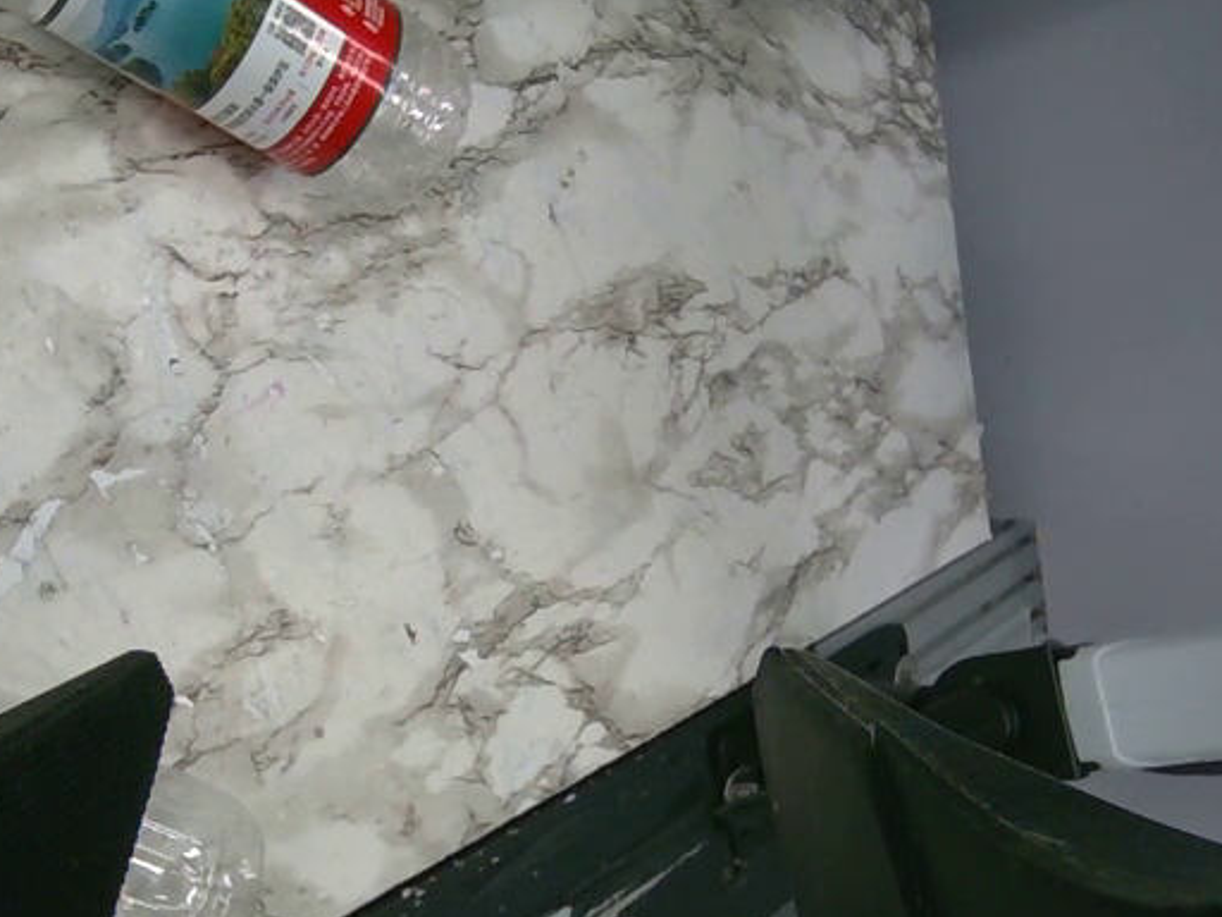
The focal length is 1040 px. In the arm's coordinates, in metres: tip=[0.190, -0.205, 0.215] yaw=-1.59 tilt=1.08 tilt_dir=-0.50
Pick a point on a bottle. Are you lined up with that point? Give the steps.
Bottle: pixel (263, 39)
Going straight down, the gripper lands at: (16, 613)
Gap right in the image: about 0.049 m
Gap up in the image: about 0.168 m
Image right, in the arm's axes = (cos(yaw), sin(yaw)) = (cos(-1.59), sin(-1.59)) = (-0.019, -1.000)
Image up, in the arm's axes = (-sin(yaw), cos(yaw)) = (1.000, -0.019)
Move = gap right * image right + gap up * image up = 0.049 * (-0.019, -1.000) + 0.168 * (1.000, -0.019) = (0.167, -0.052) m
New position = tip + move = (0.190, -0.205) + (0.167, -0.052) = (0.357, -0.257) m
Distance to move = sqrt(0.167^2 + (-0.052)^2) = 0.175 m
Lined up (within 0.02 m)? 0.175 >= 0.02, so no
